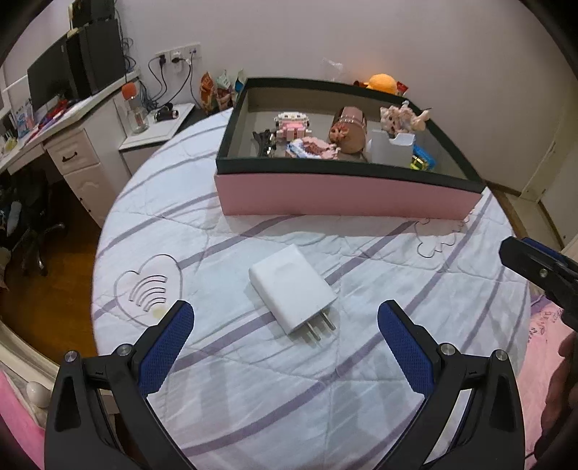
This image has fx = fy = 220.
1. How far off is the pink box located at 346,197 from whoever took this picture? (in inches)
7.3 inches
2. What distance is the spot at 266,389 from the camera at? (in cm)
11.8 centimeters
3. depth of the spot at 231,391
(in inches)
4.5 inches
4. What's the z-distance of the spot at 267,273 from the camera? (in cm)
14.5 centimeters
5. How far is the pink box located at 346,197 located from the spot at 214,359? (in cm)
16.4 centimeters
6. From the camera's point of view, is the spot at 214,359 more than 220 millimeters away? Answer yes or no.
no
